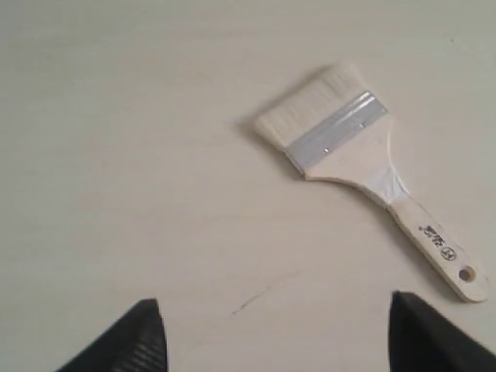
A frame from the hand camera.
Report fingertip-to-thin dark scratch near (259,295) range. Round it. Answer in a sentence.
I'd put it at 27 cm.
Is the paint brush near (362,165) to the gripper's left or to its right? Answer in a sentence.
The answer is right.
Robot self-check: advance 10 cm in gripper direction; still short of the paint brush near (362,165)? Reply YES or NO.
YES
